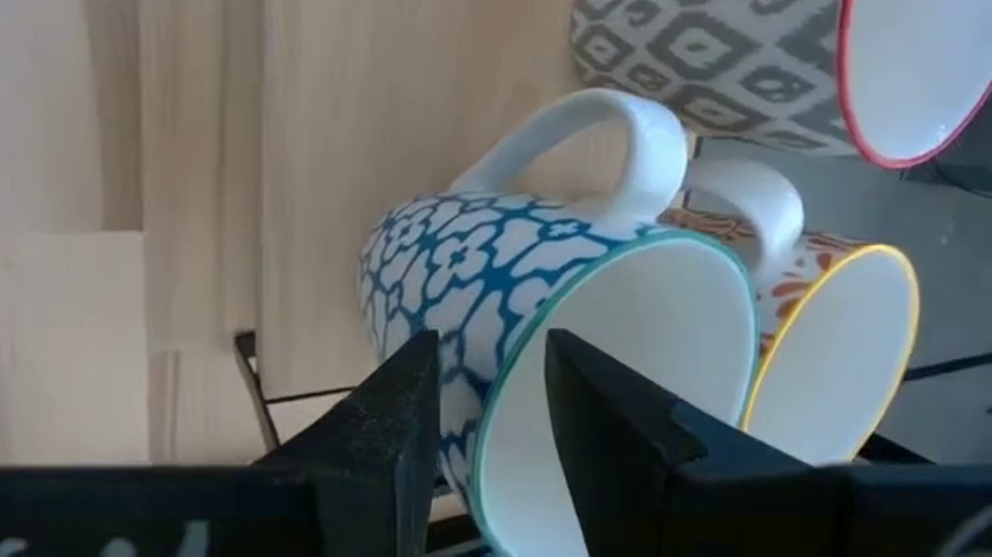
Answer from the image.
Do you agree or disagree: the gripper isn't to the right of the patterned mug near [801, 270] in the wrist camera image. agree
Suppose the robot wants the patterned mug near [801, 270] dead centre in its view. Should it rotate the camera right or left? right
